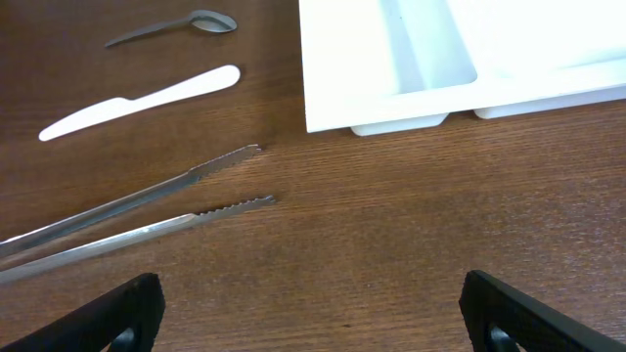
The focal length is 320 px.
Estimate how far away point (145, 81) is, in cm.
27.3
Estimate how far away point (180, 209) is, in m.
0.209
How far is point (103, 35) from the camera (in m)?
0.317
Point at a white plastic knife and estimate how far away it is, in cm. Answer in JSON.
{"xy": [220, 78], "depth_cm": 25.5}
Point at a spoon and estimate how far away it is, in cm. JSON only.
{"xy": [213, 22], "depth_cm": 28.8}
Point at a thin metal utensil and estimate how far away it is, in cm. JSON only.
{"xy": [188, 220], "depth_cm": 20.3}
